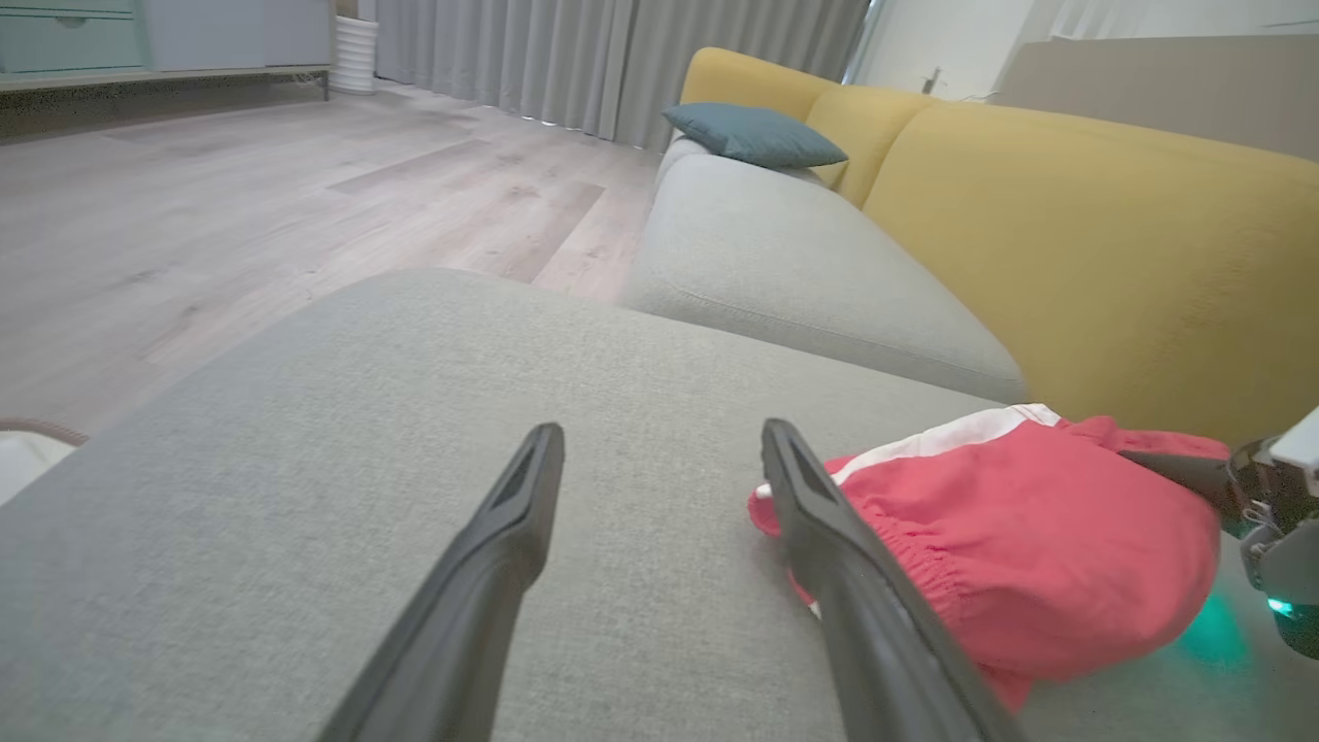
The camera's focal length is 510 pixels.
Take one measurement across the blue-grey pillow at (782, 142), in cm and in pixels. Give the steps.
Real size ≈ 64.5 cm
Edge pixels: (665, 111), (846, 159)
Size in pixels = √((846 − 665)² + (159 − 111)²) = 187 px
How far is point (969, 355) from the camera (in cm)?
67.3
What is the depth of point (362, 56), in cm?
267.9
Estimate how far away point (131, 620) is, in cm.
16.7
